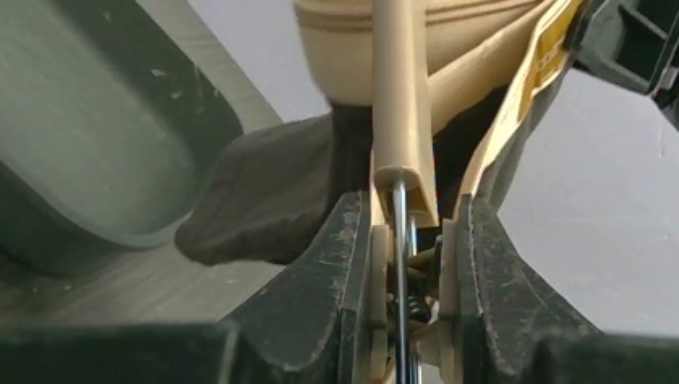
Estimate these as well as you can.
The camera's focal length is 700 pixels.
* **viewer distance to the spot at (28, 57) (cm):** 54.5
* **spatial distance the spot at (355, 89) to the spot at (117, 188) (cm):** 37.5
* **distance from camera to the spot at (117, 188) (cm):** 52.7
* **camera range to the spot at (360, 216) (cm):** 12.8
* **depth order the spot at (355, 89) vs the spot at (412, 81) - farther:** spot at (355, 89)
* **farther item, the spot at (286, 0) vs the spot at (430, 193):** spot at (286, 0)
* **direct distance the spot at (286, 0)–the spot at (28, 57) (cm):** 37.3
